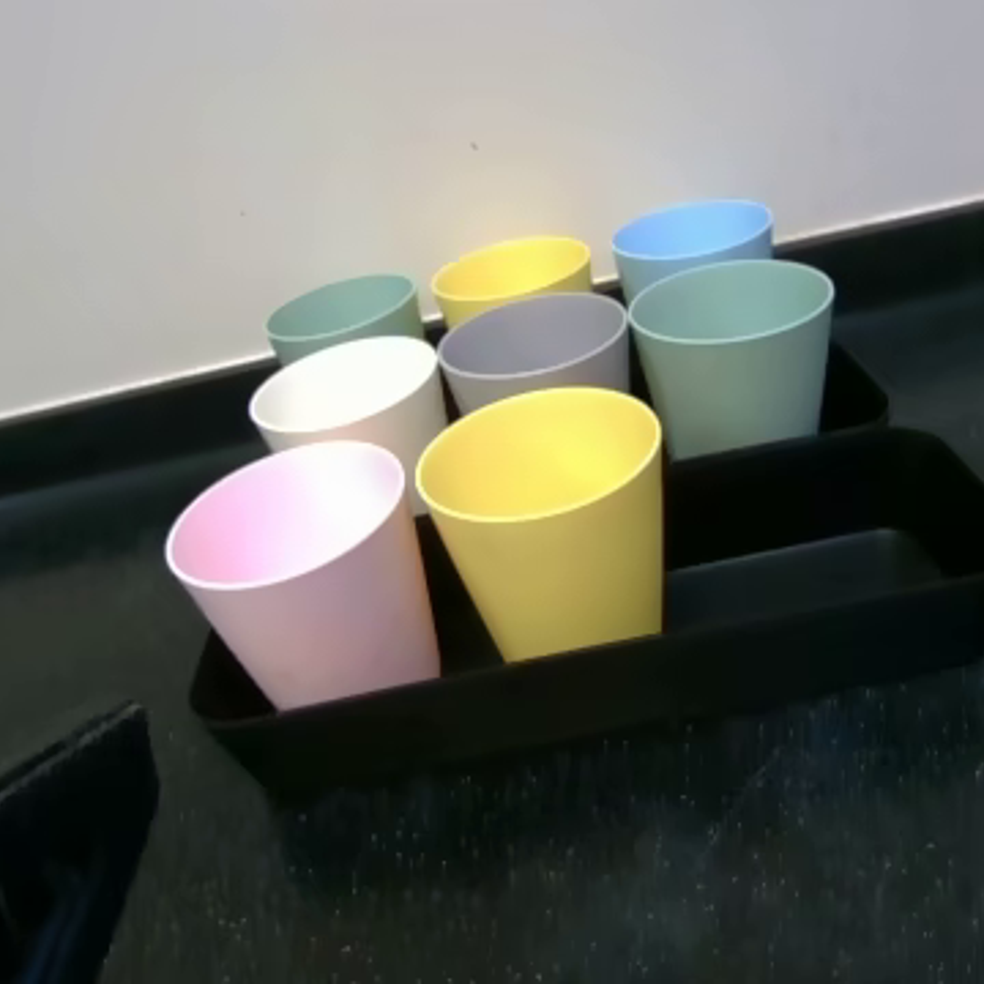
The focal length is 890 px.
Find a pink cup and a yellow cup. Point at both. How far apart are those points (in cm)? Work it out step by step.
Pink cup: at (293, 542), depth: about 30.3 cm
Yellow cup: at (537, 476), depth: about 31.0 cm
Offset across the image: about 8.6 cm
Depth offset = 31.0 - 30.3 = 0.7 cm
Distance = sqrt(offset across the image^2 + depth offset^2) = sqrt(8.6^2 + 0.7^2) = 8.6 cm
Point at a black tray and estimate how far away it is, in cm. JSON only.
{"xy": [840, 545], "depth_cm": 33.9}
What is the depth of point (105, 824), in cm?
8.9
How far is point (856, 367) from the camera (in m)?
0.368
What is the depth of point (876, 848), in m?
0.236
